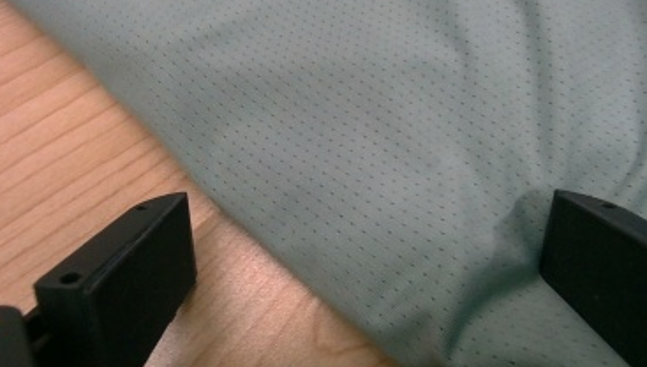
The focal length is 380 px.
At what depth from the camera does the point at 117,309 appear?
0.198 feet

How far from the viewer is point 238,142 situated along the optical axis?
98mm

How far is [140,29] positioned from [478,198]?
0.109 m

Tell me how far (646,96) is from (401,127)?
0.239 feet

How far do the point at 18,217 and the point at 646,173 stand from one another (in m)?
0.166

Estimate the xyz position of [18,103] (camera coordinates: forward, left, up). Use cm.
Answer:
(11.5, 9.2, 2.4)

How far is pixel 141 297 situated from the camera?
0.220 feet

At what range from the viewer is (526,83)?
0.350ft

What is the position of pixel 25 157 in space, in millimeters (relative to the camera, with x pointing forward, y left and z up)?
(109, 85, 7)

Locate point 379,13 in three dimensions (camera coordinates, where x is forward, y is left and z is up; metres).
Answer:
(0.118, -0.018, 0.053)

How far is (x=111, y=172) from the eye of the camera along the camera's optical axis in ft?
0.355

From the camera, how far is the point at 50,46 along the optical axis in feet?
0.406

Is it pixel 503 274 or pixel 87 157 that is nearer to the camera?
pixel 503 274

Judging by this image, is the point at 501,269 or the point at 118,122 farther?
the point at 118,122

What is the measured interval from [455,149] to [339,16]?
0.054 m

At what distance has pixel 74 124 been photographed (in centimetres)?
11.3

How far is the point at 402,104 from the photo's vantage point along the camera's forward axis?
0.336 ft

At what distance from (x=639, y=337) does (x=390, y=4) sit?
0.347 feet

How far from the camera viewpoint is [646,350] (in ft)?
0.213

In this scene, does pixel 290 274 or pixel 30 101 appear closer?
pixel 290 274

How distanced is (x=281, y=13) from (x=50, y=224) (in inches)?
3.43
